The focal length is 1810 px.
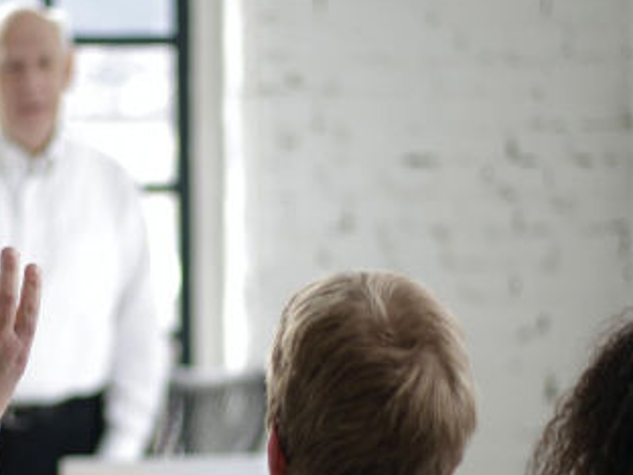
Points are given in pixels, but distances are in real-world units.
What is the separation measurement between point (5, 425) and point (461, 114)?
1498 millimetres

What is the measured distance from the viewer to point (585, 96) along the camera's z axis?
16.1 ft

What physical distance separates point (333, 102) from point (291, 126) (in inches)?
5.1

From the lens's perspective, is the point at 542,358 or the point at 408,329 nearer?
the point at 408,329

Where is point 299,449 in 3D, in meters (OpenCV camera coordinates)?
(-0.01, 0.18, 1.55)

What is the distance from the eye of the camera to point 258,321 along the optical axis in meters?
4.75

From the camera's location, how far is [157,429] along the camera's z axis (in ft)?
14.2

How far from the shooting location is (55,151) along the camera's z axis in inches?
173

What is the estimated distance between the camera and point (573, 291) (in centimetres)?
490

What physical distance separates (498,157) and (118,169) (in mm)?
1041

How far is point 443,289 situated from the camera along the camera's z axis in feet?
15.9

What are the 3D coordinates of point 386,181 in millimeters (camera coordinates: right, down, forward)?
(184, -147, 4815)

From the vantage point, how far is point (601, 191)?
4.91 metres

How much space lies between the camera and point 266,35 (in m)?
4.77

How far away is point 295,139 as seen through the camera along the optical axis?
188 inches

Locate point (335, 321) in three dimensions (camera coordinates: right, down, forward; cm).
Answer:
(2, 7, 154)

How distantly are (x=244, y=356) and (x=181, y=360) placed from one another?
0.40m

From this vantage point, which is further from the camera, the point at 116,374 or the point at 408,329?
the point at 116,374

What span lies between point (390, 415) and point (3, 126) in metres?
2.97

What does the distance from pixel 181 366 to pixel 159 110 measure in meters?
0.73

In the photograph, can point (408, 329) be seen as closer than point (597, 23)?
Yes
